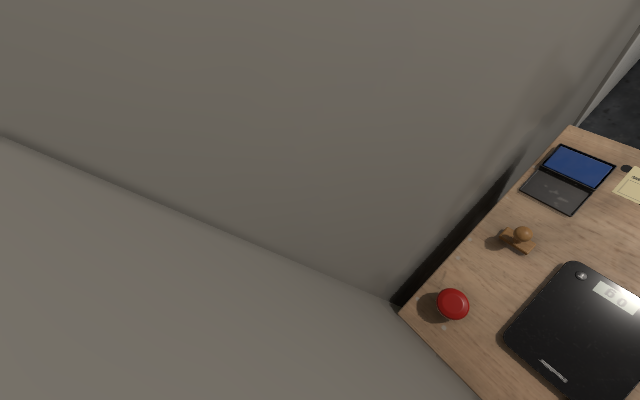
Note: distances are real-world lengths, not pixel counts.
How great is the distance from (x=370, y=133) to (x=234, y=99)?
12.5 centimetres

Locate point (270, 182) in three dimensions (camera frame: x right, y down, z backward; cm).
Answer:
(-3.4, -1.2, -18.1)

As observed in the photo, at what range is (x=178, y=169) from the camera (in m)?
0.134

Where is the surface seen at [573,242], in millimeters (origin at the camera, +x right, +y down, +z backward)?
(526, 88, -550)

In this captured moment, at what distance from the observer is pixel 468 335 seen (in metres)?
0.556

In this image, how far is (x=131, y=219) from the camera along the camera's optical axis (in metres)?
0.107

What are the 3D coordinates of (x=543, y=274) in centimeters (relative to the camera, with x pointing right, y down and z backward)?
(46.2, 15.4, -54.8)

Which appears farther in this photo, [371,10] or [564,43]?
[564,43]

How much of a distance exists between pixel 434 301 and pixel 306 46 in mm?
619

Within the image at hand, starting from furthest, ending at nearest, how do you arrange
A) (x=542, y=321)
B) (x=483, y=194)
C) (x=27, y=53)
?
(x=483, y=194) > (x=542, y=321) > (x=27, y=53)

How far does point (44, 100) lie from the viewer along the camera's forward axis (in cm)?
9.0

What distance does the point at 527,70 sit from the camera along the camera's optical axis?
0.384 metres

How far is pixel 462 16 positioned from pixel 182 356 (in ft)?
0.915

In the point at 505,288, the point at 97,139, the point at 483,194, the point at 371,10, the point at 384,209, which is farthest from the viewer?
the point at 483,194

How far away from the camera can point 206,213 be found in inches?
6.34

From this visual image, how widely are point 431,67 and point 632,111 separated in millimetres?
1926

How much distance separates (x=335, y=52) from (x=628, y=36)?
115.9cm

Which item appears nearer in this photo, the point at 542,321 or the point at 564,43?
the point at 564,43

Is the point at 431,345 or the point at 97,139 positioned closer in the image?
the point at 97,139

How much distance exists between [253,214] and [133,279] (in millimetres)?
109

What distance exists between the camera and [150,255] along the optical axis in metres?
0.097

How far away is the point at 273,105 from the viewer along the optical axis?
14.8cm

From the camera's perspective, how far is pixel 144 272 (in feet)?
0.286
